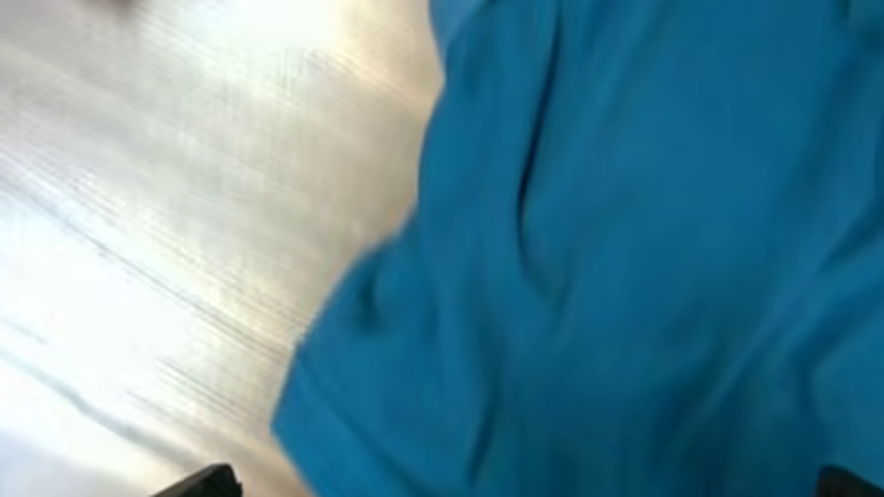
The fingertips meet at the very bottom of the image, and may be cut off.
The axial distance from the jaws to the blue garment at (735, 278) is 0.240 m.
